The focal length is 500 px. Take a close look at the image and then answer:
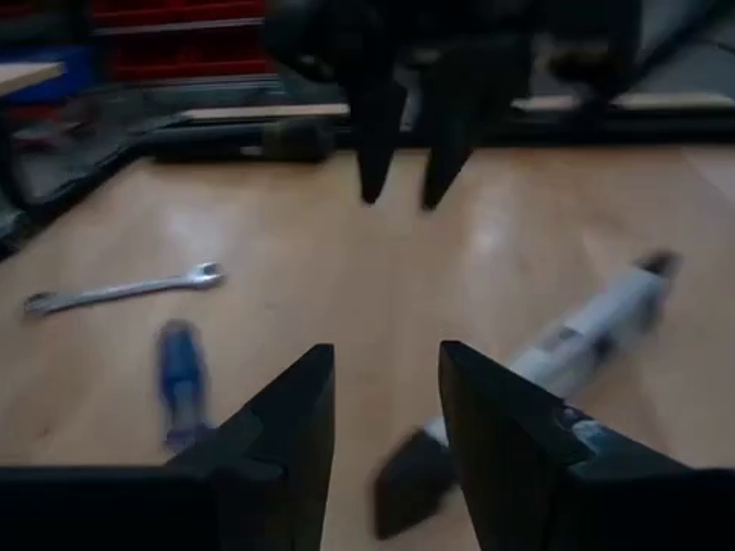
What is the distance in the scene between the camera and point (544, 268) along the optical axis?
35.9 cm

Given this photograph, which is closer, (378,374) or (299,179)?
(378,374)

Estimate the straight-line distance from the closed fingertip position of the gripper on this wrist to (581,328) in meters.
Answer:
0.171

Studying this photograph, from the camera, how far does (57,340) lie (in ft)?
1.031

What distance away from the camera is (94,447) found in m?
0.244

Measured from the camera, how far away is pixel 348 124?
59.4 cm

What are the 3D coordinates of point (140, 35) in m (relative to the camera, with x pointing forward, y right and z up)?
(3.095, -1.461, 1.540)

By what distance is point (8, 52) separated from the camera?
9.487 ft

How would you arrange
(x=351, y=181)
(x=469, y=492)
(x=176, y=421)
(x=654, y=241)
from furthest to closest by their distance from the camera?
(x=351, y=181)
(x=654, y=241)
(x=176, y=421)
(x=469, y=492)

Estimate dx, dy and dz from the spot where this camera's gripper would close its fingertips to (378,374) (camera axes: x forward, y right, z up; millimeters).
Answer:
(171, 2, -36)

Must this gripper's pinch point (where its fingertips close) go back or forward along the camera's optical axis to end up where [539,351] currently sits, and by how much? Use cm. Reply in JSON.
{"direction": "forward", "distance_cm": 12.8}

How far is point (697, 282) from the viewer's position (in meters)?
0.338

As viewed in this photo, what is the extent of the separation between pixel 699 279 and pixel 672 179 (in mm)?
165

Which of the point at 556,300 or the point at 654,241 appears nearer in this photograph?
the point at 556,300

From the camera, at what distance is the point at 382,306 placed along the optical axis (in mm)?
330

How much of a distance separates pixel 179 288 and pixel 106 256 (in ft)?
0.306

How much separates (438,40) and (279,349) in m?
0.192

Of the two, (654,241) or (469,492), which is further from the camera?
(654,241)

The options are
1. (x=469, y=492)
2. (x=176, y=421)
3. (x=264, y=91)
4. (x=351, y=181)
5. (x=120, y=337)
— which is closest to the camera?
(x=469, y=492)

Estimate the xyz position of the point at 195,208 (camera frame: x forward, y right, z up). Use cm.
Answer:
(46.7, -16.6, 6.4)

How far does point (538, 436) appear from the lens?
0.066 m

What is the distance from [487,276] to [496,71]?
15.6 cm

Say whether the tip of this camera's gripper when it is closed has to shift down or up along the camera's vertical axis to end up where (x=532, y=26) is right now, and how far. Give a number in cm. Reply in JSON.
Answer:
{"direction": "up", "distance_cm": 13.0}

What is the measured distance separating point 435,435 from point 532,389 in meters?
0.145

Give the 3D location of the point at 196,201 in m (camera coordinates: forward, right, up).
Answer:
(0.480, -0.169, 0.073)

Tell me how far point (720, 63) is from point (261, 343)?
4.294 metres

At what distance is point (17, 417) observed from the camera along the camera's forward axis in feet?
0.861
